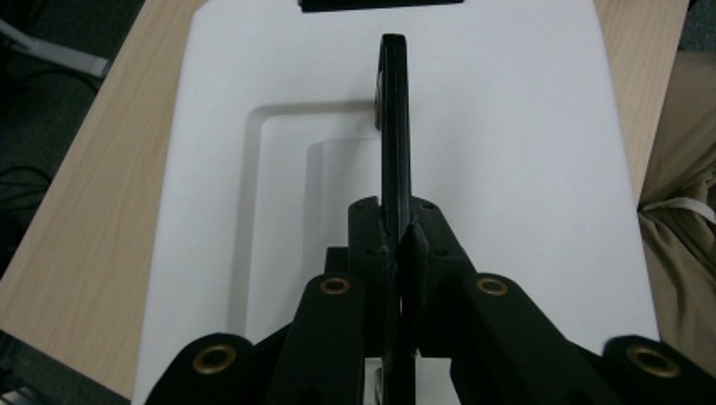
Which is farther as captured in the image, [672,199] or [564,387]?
[672,199]

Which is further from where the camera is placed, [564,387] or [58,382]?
[58,382]

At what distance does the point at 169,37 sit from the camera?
453 millimetres

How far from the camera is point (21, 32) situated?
137.1 cm

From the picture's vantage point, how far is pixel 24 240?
42.7cm

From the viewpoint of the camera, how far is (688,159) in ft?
1.381

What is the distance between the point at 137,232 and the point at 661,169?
606 millimetres

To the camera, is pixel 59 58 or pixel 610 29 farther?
pixel 59 58

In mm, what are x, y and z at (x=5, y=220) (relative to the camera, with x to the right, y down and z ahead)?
(-1236, 61, 1277)

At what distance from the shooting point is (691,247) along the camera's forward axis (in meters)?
0.398

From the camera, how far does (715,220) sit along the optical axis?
0.390m

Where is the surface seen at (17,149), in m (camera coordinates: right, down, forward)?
(-1.262, -0.199, 1.349)

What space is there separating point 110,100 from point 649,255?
660mm

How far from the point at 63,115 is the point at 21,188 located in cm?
29.9

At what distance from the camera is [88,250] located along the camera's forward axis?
1.345ft

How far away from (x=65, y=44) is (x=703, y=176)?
75.71 inches

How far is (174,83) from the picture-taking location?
1.430ft
